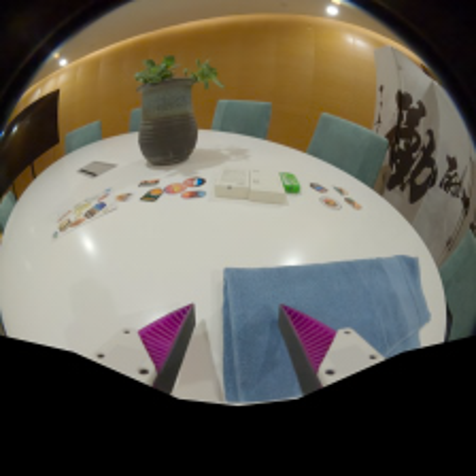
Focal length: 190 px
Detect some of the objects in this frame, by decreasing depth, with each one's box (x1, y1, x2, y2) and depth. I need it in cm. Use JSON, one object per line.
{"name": "teal chair", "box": [130, 108, 142, 132], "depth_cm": 132.0}
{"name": "teal chair", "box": [212, 100, 272, 138], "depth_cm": 122.0}
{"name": "teal chair", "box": [308, 113, 389, 187], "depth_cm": 81.5}
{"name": "grey notebook", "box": [79, 162, 115, 176], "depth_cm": 56.8}
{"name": "colorful sticker", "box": [183, 176, 206, 187], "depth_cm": 45.2}
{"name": "dark grey vase", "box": [138, 79, 198, 166], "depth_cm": 44.2}
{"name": "green packet", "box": [280, 172, 300, 193], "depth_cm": 44.2}
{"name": "colorful sticker", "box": [344, 198, 361, 210], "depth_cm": 43.2}
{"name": "colorful sticker", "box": [164, 183, 187, 193], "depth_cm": 42.6}
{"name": "colorful sticker", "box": [319, 198, 342, 210], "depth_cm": 41.8}
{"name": "white box", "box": [249, 170, 287, 204], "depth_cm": 39.5}
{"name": "white box", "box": [215, 168, 249, 200], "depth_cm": 38.8}
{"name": "blue towel", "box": [223, 255, 429, 402], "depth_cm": 20.4}

